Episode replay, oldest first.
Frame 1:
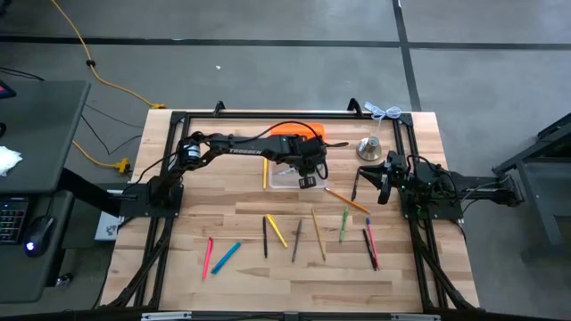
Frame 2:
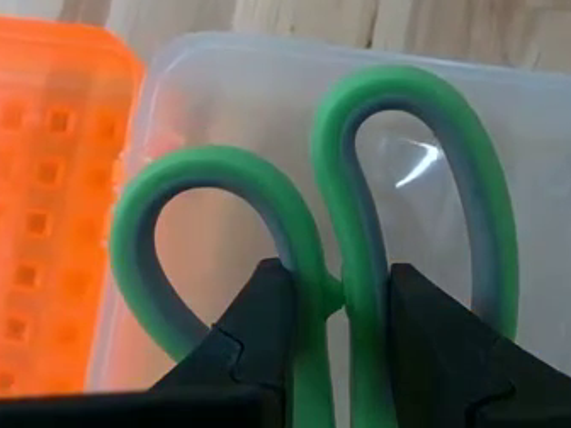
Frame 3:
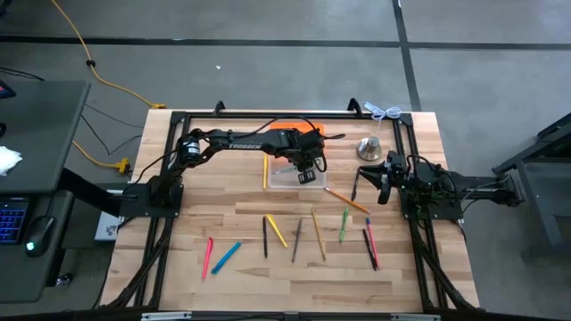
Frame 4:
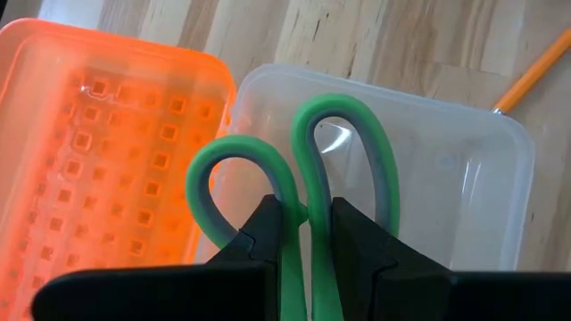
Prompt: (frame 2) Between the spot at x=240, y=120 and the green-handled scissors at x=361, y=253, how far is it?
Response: about 9.1 cm

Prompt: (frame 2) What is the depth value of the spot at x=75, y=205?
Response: about 18.0 cm

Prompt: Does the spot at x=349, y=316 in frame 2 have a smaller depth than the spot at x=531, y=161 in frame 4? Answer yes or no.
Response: yes

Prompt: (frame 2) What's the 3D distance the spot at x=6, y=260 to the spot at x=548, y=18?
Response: about 18.7 cm

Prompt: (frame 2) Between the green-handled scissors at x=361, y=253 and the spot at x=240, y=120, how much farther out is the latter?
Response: about 7.8 cm

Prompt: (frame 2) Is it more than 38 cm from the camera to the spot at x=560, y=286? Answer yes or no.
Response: no

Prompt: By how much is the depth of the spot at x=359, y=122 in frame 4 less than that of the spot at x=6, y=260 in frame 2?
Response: 8.6 cm

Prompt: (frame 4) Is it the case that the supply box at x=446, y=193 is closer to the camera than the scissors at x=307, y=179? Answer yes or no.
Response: no

